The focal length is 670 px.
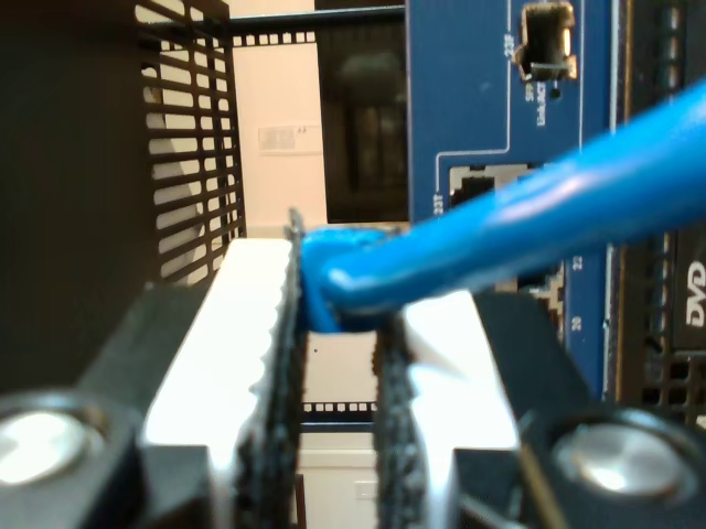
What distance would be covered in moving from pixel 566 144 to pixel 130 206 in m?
0.28

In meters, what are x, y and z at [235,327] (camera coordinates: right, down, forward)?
(-0.016, 0.008, 0.084)

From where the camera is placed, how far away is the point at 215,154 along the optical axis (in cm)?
51.1

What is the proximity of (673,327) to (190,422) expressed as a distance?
12.0 cm

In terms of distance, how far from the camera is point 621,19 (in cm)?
14.1

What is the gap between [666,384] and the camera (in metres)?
0.15

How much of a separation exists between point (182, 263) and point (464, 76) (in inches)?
12.60

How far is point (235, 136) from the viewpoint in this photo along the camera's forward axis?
559 mm

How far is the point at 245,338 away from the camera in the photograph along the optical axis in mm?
81

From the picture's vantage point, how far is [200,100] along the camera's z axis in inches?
19.12

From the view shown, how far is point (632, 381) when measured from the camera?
0.15 metres

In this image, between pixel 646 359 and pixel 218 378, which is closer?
pixel 218 378

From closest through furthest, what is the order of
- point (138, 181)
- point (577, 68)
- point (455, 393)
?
point (455, 393), point (577, 68), point (138, 181)

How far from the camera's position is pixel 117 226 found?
35.5 centimetres

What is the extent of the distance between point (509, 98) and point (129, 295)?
0.27 m

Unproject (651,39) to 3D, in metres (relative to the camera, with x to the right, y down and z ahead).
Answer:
(0.059, -0.045, 0.138)

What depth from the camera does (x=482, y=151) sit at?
15.3 centimetres

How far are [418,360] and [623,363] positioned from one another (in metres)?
0.09

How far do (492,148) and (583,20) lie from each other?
0.107 feet

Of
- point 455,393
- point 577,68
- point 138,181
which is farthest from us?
point 138,181

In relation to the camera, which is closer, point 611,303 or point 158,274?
point 611,303

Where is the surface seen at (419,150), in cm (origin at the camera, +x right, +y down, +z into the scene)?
(1.3, -2.6, 15.5)

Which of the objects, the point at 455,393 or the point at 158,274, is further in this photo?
the point at 158,274
